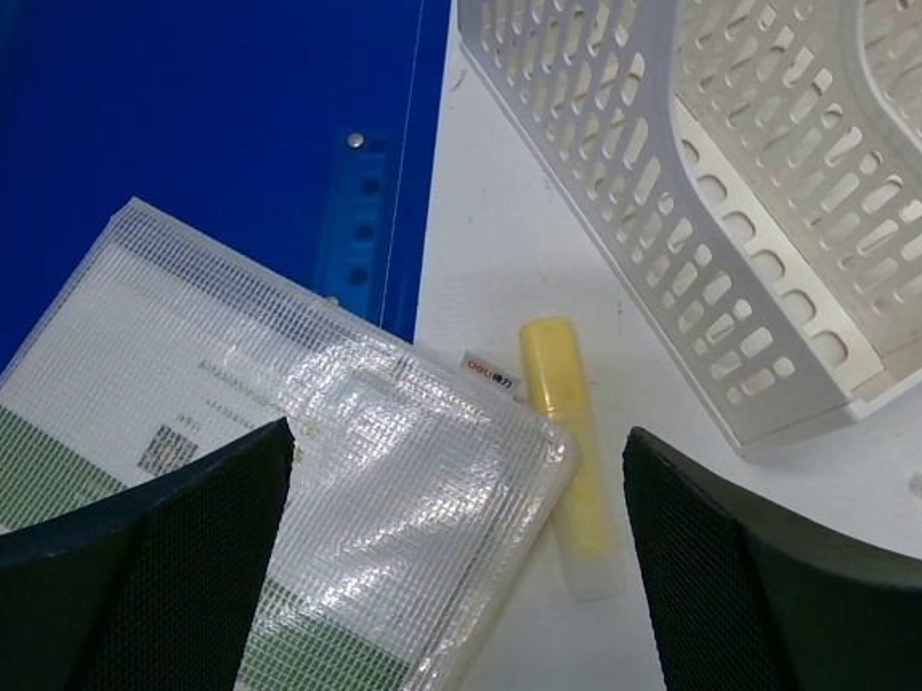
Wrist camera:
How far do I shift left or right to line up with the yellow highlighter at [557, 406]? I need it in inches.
The side offset from the fingertips to the yellow highlighter works out to 1.5in right.
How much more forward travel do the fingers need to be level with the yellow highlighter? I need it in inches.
To be level with the yellow highlighter, the gripper must still advance 2.8in.
